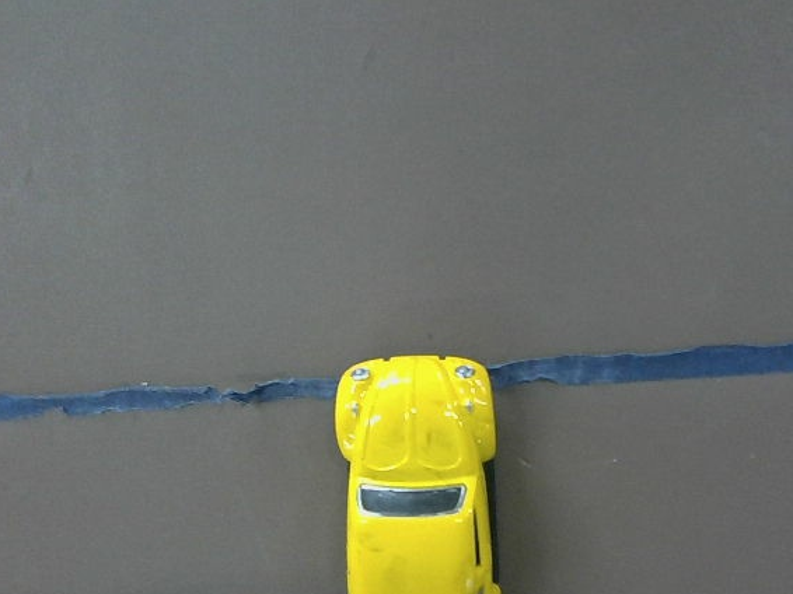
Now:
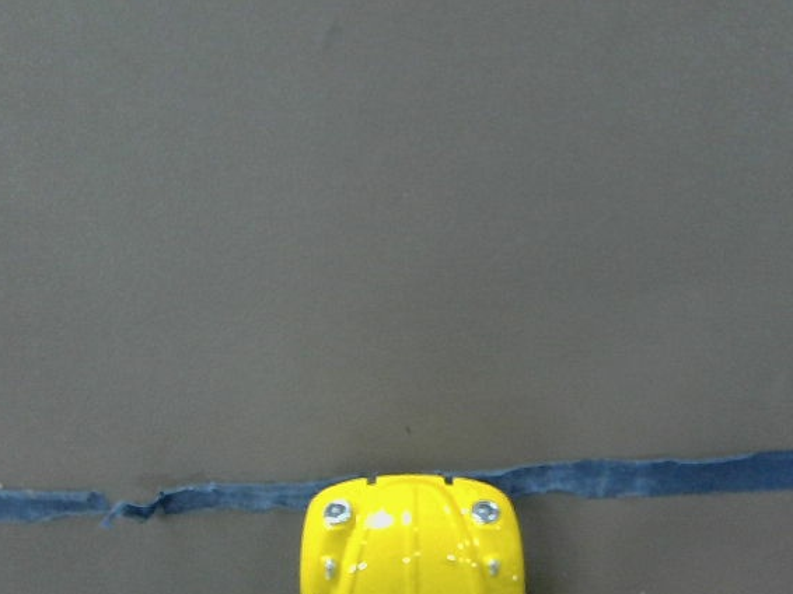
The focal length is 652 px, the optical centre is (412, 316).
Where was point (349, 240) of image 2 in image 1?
[384, 200]
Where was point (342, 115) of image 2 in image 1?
[377, 113]
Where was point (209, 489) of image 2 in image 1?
[289, 382]
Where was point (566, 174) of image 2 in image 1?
[539, 144]
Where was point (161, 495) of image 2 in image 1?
[256, 386]
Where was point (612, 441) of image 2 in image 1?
[583, 341]
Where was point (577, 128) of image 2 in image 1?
[546, 111]
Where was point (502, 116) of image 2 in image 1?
[490, 106]
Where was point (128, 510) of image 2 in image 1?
[233, 396]
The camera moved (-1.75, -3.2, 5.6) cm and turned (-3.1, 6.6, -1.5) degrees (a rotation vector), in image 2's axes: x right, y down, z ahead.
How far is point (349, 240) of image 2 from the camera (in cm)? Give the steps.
In image 1: (384, 200)
Lens distortion: small
With the camera's turn undone = (384, 200) rotated by (3.1, -6.6, 1.5) degrees = (311, 160)
Disparity in y = 160 - 240 = -80 px
Pixels from centre = 160 - 316 = -156 px
Depth = (focal length × move down - pixels from centre × move ahead) / disparity = (652 × (-3.2) - (-156) × 5.6) / (-80) = (-2086.4 - (-873.6)) / (-80) = -1212.8 / (-80) = 15.2 cm
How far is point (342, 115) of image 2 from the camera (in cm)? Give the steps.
In image 1: (377, 113)
Lens distortion: small
With the camera's turn undone = (377, 113) rotated by (3.1, -6.6, 1.5) degrees = (305, 69)
Disparity in y = 69 - 115 = -46 px
Pixels from centre = 69 - 316 = -247 px
Depth = (focal length × move down - pixels from centre × move ahead) / disparity = (652 × (-3.2) - (-247) × 5.6) / (-46) = (-2086.4 - (-1383.2)) / (-46) = -703.2 / (-46) = 15.3 cm
